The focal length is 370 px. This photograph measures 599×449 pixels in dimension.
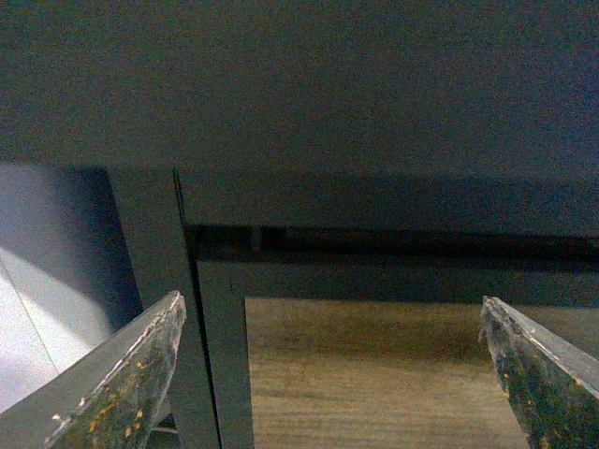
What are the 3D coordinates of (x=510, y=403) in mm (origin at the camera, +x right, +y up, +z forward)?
(51, -42, 88)

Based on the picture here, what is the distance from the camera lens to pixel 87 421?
6.2 centimetres

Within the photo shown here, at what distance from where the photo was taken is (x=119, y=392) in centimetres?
7.1

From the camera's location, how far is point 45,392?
64 mm

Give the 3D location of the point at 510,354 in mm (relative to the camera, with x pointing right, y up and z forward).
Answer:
(50, -30, 88)

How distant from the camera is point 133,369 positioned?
2.94 inches

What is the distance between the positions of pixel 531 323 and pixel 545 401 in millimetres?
17

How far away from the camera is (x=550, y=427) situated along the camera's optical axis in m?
0.077

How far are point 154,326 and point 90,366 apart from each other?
0.050 ft

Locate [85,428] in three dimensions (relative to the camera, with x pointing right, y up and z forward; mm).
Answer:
(-36, -34, 62)

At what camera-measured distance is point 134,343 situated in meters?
0.076

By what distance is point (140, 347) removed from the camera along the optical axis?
77 millimetres

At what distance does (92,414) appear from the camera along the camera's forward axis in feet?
0.208

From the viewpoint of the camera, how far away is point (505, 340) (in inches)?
3.53
